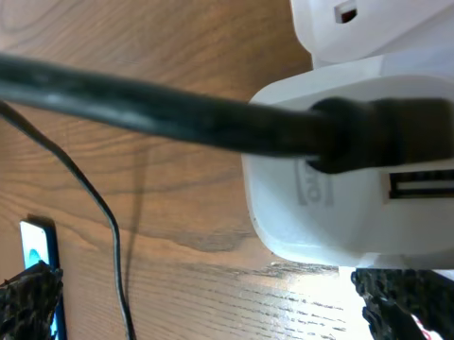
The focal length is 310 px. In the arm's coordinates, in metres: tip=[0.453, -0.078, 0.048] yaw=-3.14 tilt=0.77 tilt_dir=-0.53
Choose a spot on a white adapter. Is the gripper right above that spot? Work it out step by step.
White adapter: pixel (406, 216)
Spot straight below the gripper: (284, 236)
Offset right in the picture ~ 0.053 m
Offset up in the picture ~ 0.028 m
Picture right, in the arm's axes = (cos(yaw), sin(yaw)) = (cos(-3.14), sin(-3.14)) = (-1.000, -0.002)
Picture up, in the arm's axes = (-sin(yaw), cos(yaw)) = (0.002, -1.000)
Move = offset right * picture right + offset up * picture up = 0.053 * (-1.000, -0.002) + 0.028 * (0.002, -1.000) = (-0.053, -0.028) m
Goal = tip + move = (0.453, -0.078) + (-0.053, -0.028) = (0.400, -0.106) m
Distance to move = sqrt((-0.053)**2 + (-0.028)**2) = 0.060 m
Lined up (within 0.02 m)? 0.060 >= 0.02, so no
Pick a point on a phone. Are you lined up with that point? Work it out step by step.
Phone: pixel (39, 231)
Spot straight below the gripper: (284, 236)
Offset right in the picture ~ -0.259 m
Offset up in the picture ~ -0.045 m
Picture right, in the arm's axes = (cos(yaw), sin(yaw)) = (cos(-3.14), sin(-3.14)) = (-1.000, -0.002)
Picture up, in the arm's axes = (-sin(yaw), cos(yaw)) = (0.002, -1.000)
Move = offset right * picture right + offset up * picture up = -0.259 * (-1.000, -0.002) + (-0.045) * (0.002, -1.000) = (0.259, 0.046) m
Goal = tip + move = (0.453, -0.078) + (0.259, 0.046) = (0.712, -0.032) m
Distance to move = sqrt(0.259**2 + 0.046**2) = 0.263 m
Lined up (within 0.02 m)? 0.263 >= 0.02, so no
